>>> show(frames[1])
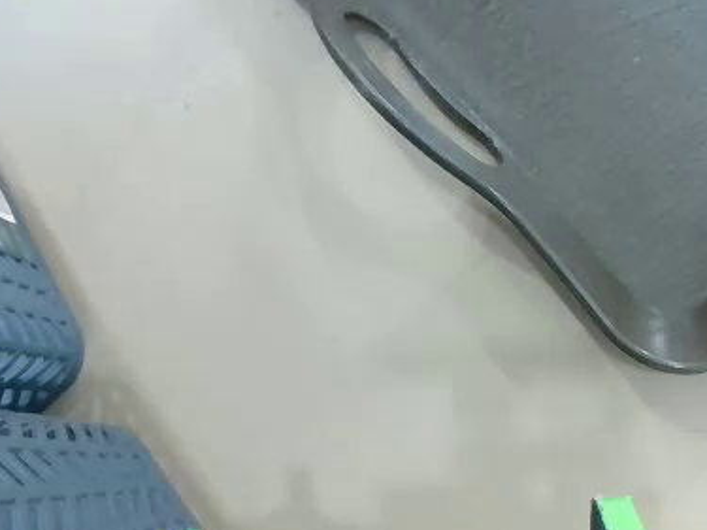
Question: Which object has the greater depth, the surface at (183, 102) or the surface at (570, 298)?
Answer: surface at (183, 102)

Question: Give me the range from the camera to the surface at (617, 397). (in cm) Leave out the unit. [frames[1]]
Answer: 23

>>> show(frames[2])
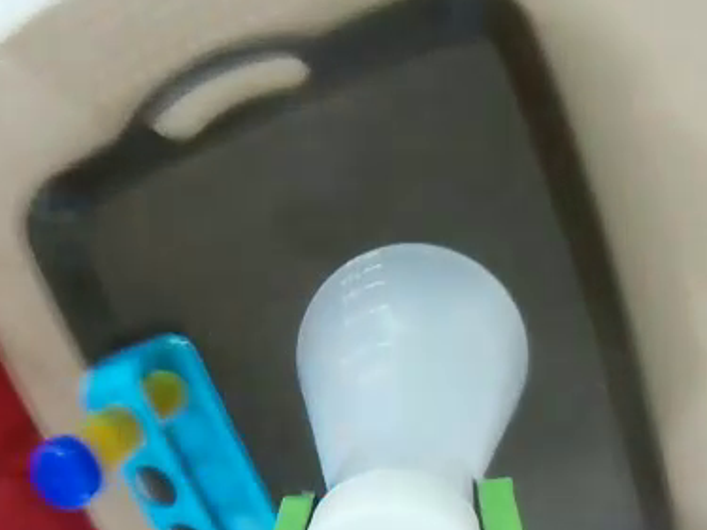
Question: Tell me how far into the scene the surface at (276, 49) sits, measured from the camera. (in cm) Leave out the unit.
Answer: 29

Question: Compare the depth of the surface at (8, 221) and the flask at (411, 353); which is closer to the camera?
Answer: flask at (411, 353)

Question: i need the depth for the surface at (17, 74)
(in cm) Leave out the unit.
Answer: 36

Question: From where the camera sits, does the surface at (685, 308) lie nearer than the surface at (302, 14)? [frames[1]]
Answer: yes

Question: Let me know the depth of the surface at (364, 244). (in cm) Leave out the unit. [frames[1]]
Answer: 26

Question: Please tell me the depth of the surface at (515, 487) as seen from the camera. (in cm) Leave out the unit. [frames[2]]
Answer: 35

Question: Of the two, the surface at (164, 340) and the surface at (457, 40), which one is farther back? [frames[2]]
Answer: surface at (164, 340)

